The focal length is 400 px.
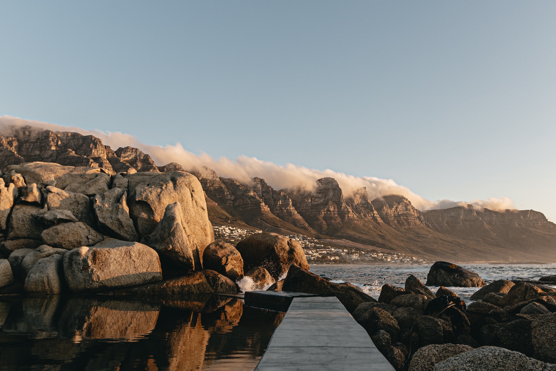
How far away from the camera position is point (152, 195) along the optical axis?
27.4 metres

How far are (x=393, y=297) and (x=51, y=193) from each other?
22.2 m

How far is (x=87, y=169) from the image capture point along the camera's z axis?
104 feet

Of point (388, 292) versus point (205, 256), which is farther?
point (205, 256)

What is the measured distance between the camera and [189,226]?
27.3 m

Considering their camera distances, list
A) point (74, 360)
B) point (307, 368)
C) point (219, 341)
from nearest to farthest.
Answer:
point (307, 368) < point (74, 360) < point (219, 341)

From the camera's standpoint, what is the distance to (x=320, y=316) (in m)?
11.7

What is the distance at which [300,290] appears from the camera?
67.9 feet

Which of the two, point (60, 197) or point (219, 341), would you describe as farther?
point (60, 197)

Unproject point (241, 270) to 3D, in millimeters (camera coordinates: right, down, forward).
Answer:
(-2352, 5779, 27050)

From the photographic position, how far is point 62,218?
2547 cm

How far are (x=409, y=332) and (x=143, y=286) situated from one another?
1684 cm

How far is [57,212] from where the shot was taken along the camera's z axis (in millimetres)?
25411

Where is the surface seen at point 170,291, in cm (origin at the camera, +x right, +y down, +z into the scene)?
(-581, 592, 2263)

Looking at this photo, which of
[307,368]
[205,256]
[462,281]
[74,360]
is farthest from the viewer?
[462,281]

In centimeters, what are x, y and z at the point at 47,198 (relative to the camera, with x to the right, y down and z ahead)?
(-1450, 91, 2687)

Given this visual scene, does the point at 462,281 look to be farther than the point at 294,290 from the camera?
Yes

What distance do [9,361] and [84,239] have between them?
16.9m

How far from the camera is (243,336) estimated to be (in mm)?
12235

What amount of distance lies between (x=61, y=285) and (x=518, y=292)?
73.3ft

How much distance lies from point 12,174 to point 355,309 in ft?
80.9

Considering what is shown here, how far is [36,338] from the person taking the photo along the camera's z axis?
37.5 ft

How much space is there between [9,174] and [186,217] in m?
11.9
